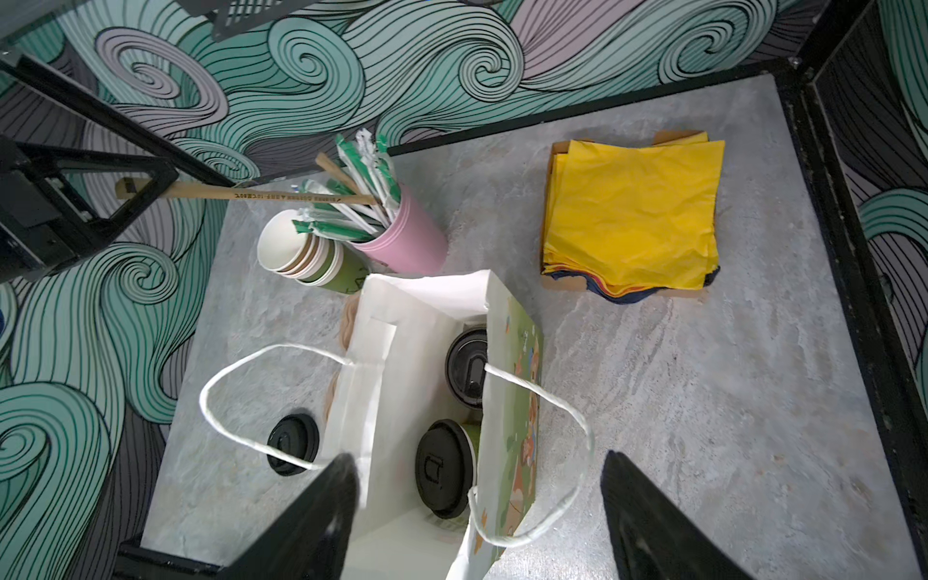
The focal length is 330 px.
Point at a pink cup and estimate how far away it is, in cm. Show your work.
Location: (411, 246)
Endpoints: (388, 266), (430, 218)
Apparent size = √((430 - 388)² + (266 - 218)²) = 64 px
Physical size ≈ 9.5 cm
Depth = focal length · physical size / apparent size = 330 · 9.5 / 64 = 49.0 cm
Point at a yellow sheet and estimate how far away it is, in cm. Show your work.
Location: (649, 190)
Endpoints: (631, 287), (634, 149)
Apparent size = √((634 - 631)² + (287 - 149)²) = 138 px
Physical size ≈ 19.7 cm
Depth = focal length · physical size / apparent size = 330 · 19.7 / 138 = 47.1 cm
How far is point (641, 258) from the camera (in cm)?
43.2
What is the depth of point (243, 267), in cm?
72.8
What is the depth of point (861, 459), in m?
0.35
